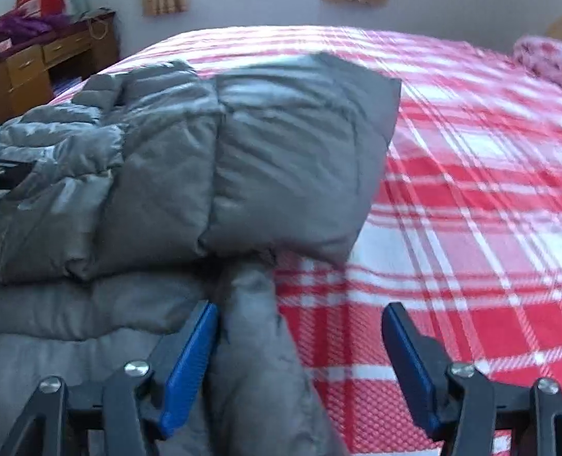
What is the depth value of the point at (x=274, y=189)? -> Approximately 13.7 cm
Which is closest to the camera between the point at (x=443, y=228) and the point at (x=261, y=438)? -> The point at (x=261, y=438)
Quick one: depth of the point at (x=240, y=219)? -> Approximately 13.4 cm
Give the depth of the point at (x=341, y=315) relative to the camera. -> Approximately 15.4 cm
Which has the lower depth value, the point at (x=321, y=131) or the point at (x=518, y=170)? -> The point at (x=321, y=131)
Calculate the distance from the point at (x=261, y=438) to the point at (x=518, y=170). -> Approximately 33.4 cm
